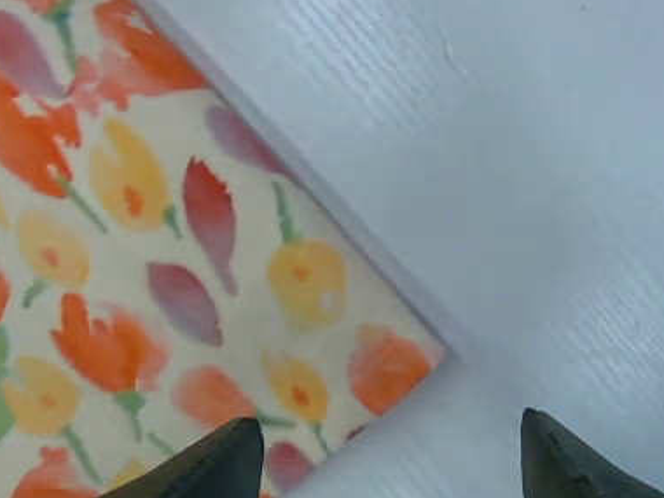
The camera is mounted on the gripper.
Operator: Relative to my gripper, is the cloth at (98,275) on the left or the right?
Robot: Left.
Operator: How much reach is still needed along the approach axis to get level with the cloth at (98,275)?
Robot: 8.7cm.
